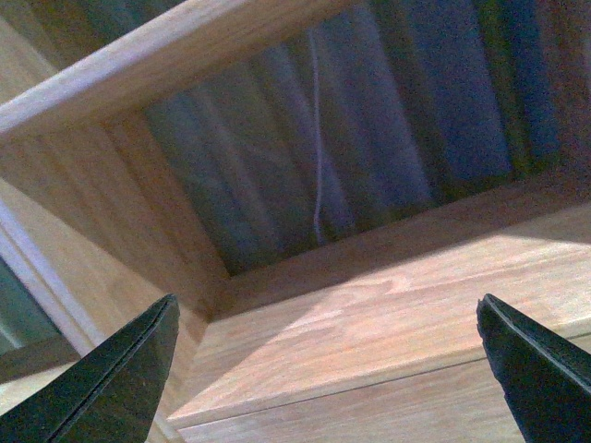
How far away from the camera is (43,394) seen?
0.064 meters

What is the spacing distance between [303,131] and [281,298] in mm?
290

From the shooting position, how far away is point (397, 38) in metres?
0.578

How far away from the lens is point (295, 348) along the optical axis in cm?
43.9

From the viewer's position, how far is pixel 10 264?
32.6cm

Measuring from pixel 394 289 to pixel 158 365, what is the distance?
0.424 m

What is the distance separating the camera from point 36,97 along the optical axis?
293mm

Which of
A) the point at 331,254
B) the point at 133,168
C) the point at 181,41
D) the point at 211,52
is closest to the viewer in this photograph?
the point at 181,41

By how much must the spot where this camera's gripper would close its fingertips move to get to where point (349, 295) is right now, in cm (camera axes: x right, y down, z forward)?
(6.6, 7.3, 40.4)

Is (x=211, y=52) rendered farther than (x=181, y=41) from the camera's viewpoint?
Yes

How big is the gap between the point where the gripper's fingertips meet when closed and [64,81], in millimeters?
302

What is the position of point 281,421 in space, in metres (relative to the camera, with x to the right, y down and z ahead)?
(-0.015, 0.207, 0.387)

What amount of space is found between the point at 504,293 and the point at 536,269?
51 mm

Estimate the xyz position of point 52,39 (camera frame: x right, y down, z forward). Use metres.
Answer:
(-0.296, -0.228, 0.443)

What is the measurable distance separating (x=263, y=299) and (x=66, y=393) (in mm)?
538

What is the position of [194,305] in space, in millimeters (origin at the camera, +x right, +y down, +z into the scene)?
(-151, 118, 547)

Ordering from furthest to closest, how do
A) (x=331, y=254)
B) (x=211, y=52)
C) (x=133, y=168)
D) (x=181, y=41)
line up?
1. (x=331, y=254)
2. (x=133, y=168)
3. (x=211, y=52)
4. (x=181, y=41)

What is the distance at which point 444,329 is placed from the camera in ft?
1.215

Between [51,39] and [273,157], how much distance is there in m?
0.355

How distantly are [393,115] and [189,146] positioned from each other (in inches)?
14.24

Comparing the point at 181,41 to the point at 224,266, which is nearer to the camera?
the point at 181,41

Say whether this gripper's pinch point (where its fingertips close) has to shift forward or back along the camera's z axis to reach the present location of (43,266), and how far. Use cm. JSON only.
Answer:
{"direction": "forward", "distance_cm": 22.9}

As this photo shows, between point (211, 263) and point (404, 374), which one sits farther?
point (211, 263)

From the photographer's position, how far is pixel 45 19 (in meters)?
0.445

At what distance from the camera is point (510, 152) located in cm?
65.0

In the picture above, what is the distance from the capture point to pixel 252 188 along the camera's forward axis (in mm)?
690

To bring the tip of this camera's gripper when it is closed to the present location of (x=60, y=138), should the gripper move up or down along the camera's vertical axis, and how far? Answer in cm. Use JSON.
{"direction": "up", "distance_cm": 11.8}
